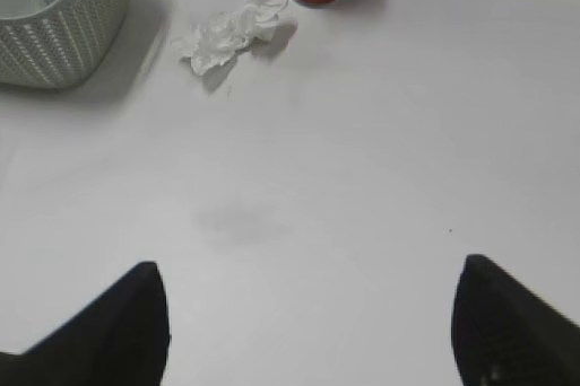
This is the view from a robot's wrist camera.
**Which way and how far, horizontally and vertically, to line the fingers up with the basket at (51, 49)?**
left by 17.3 centimeters, up by 0.3 centimeters

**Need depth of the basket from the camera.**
38.0 centimeters

